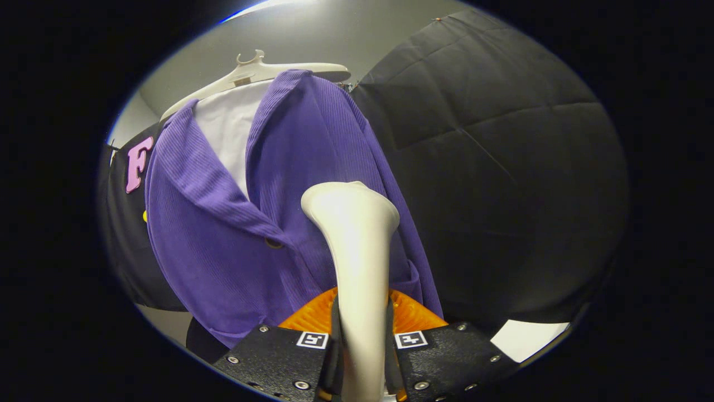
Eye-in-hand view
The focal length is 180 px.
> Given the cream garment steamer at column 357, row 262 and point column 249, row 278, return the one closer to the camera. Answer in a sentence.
The nearer one is the cream garment steamer at column 357, row 262.
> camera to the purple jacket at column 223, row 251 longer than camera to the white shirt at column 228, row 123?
no
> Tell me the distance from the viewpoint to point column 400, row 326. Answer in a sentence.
It's 80 mm away.
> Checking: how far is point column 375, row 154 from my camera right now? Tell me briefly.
Somewhere near 217 mm.
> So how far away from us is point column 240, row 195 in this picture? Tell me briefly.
Looks like 146 mm.
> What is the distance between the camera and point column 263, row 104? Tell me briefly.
Around 153 mm.
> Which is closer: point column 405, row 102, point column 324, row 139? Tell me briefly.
point column 324, row 139
